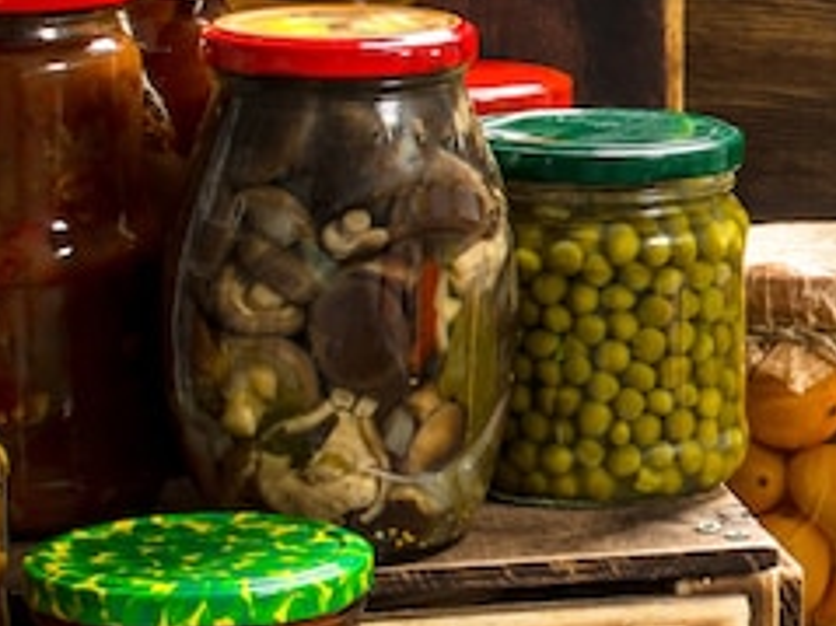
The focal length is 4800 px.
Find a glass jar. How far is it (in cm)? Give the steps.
Pixel: (344, 274)
Opposite edges: (330, 8), (379, 554)
Apparent span = sqrt((379 - 330)**2 + (554 - 8)**2) = 548 px
True span ~ 15.1 cm
Distance = focal length * true span / apparent span = 4800 * 15.1 / 548 = 132.3 cm
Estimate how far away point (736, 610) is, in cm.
137.8
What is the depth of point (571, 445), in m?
1.400
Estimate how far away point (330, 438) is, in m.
1.326
